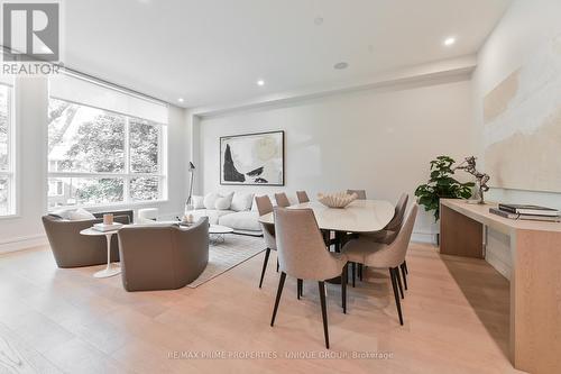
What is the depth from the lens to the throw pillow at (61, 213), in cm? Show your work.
Edge pixels: (48, 214), (75, 209)
True size across the line of sight ≈ 36.4 cm
Size in the image = √((75 - 48)² + (214 - 209)²) = 27 px
Focal length ≈ 230 px
Distance = focal length · true size / size in the image = 230 · 36.4 / 27 = 310.1 cm
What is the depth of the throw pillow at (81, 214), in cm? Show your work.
Edge pixels: (70, 218), (95, 216)
True size across the line of sight ≈ 32.2 cm
Size in the image = √((95 - 70)² + (218 - 216)²) = 25 px
Distance = focal length · true size / size in the image = 230 · 32.2 / 25 = 296.2 cm
